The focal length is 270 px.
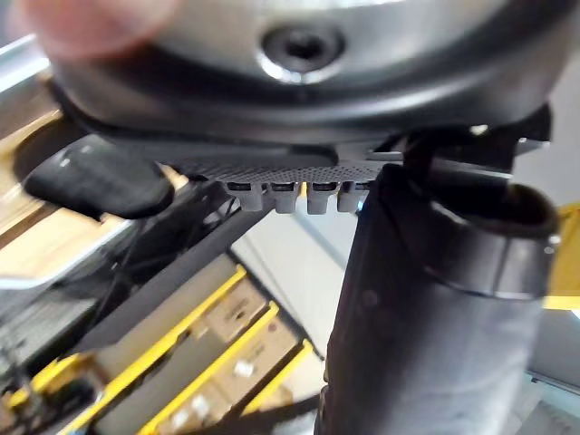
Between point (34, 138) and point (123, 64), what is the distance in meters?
0.401

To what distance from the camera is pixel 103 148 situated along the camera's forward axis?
0.389 meters

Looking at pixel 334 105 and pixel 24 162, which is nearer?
pixel 334 105

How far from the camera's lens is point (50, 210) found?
425 millimetres

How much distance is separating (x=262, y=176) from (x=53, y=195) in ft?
1.524

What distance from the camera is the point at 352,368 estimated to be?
6.5 centimetres

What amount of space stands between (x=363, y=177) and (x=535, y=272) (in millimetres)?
51

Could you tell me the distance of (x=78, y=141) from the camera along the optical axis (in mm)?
343

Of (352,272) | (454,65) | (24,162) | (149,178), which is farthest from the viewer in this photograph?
(149,178)

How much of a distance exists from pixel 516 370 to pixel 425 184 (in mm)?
39

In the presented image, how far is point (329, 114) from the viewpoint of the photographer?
4.6 cm

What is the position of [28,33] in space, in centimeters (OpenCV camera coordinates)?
(-27.2, -19.8, 25.5)

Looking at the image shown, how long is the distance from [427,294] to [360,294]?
0.052 ft

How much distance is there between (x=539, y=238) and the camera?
4.3 cm

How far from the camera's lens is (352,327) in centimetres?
6.4

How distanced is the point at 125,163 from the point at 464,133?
519mm

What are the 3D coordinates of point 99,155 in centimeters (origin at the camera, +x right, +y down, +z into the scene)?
(-29.6, -11.2, 39.4)

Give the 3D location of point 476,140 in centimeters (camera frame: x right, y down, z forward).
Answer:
(3.1, -1.6, 4.8)

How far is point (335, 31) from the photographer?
37 mm

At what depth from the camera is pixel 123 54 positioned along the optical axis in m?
0.042

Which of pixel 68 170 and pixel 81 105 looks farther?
pixel 68 170

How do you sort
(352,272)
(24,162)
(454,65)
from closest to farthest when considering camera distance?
(454,65) < (352,272) < (24,162)
